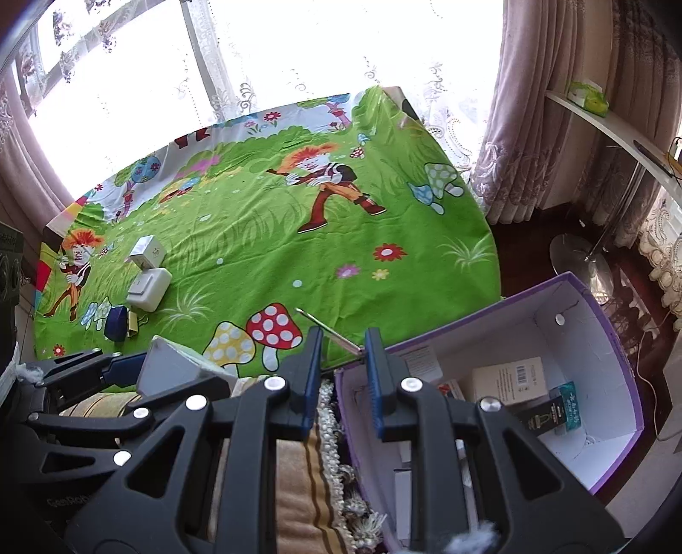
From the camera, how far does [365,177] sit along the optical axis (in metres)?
0.399

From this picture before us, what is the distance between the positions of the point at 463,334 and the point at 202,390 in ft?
0.803

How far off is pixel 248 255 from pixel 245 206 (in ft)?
0.363

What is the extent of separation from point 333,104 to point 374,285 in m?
0.521

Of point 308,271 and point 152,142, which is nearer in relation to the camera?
point 308,271

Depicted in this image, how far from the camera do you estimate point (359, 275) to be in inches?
10.95

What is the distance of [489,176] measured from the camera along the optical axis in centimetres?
82.5

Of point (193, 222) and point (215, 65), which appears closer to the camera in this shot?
point (193, 222)

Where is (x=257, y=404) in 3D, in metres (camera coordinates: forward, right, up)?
(0.067, -0.026, -0.042)

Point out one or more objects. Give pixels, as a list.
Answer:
- purple bin [597, 324]

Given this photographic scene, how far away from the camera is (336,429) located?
6.86 inches

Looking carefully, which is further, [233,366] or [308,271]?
[308,271]

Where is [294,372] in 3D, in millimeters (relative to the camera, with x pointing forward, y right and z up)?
(87, -18, -38)

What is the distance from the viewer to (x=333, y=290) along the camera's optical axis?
270 mm

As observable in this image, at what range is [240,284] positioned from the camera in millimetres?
291

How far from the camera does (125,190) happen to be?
1.661 feet

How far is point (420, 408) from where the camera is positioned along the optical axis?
0.068m

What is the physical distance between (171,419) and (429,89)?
903 mm
